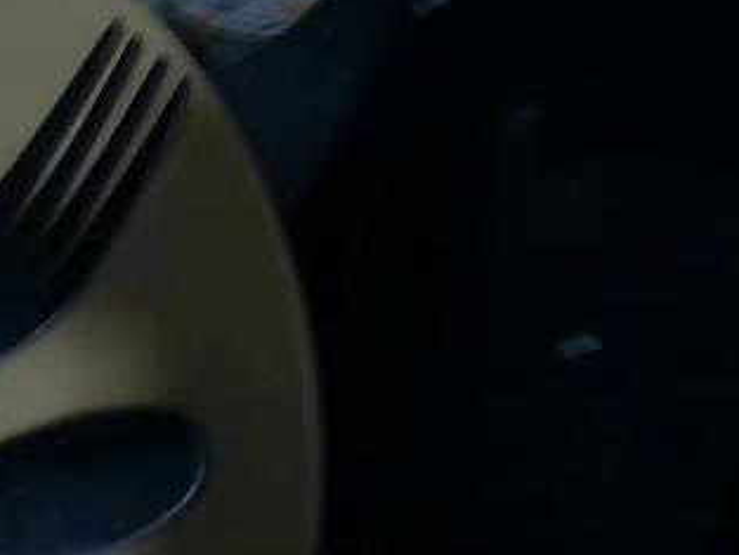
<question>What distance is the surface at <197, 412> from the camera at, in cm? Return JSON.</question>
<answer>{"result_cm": 11.3}</answer>
